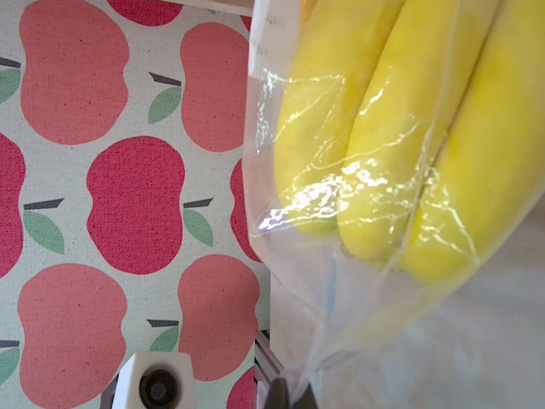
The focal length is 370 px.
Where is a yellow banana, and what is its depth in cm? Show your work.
Location: (419, 83)
Opposite edges: (382, 52), (465, 87)
Size in pixels = sqrt((465 - 382)^2 + (87 - 52)^2) = 90 px
Actual size: about 2.6 cm
Depth = focal length * actual size / size in pixels = 370 * 2.6 / 90 = 10.7 cm
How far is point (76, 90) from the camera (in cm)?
51.3
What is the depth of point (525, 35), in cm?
11.1
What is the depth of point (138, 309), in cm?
55.2
